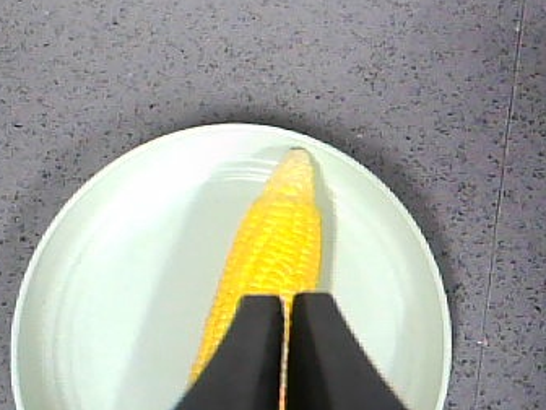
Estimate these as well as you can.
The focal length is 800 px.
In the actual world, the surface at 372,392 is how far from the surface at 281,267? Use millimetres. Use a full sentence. Between the surface at 372,392 and the surface at 281,267, the distance is 268 millimetres.
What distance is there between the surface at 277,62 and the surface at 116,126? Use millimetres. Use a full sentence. The surface at 116,126 lies at a distance from the surface at 277,62 of about 92 millimetres.
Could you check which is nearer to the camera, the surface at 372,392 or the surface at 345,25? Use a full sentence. Looking at the surface at 372,392 and the surface at 345,25, the camera sits closer to the surface at 372,392.
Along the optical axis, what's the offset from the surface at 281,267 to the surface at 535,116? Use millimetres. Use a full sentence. The distance from the camera to the surface at 535,116 minus the distance to the surface at 281,267 comes out to 64 millimetres.
